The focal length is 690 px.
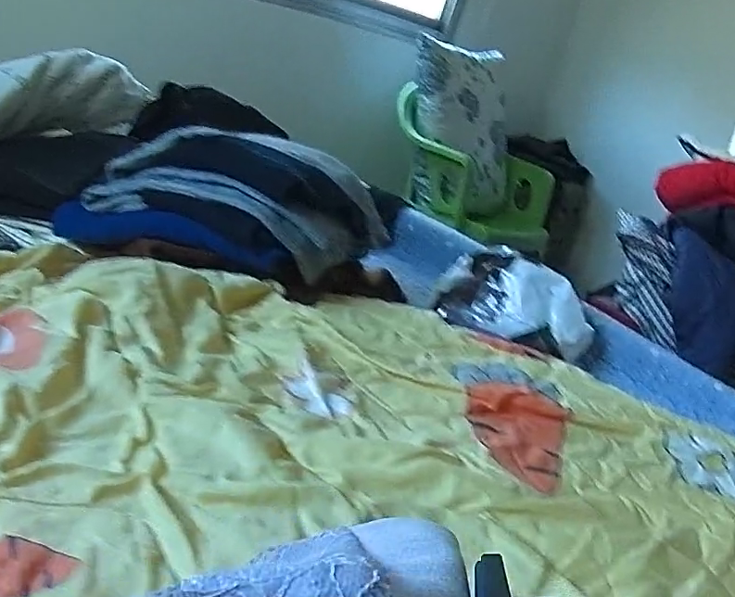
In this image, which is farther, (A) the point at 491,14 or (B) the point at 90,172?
(A) the point at 491,14

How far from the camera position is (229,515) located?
0.330 metres

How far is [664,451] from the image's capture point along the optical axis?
516 millimetres

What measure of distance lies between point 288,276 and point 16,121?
544 mm

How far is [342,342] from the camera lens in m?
0.555

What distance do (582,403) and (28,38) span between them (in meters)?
1.710

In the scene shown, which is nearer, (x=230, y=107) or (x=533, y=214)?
(x=230, y=107)

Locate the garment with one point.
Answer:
(379, 587)

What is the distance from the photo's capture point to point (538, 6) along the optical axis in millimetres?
2480

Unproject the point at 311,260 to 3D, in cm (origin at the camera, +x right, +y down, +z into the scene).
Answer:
(-5.0, -3.5, 62.7)

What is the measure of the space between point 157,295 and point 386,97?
1.910 meters

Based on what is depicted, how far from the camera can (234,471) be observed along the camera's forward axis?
0.363 m

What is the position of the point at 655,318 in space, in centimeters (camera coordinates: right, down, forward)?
(62.3, 3.2, 142.1)

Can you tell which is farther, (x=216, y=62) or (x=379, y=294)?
(x=216, y=62)

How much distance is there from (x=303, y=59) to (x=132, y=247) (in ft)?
5.262

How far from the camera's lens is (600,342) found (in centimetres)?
78.7

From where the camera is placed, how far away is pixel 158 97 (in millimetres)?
940

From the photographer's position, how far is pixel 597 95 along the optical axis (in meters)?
2.479
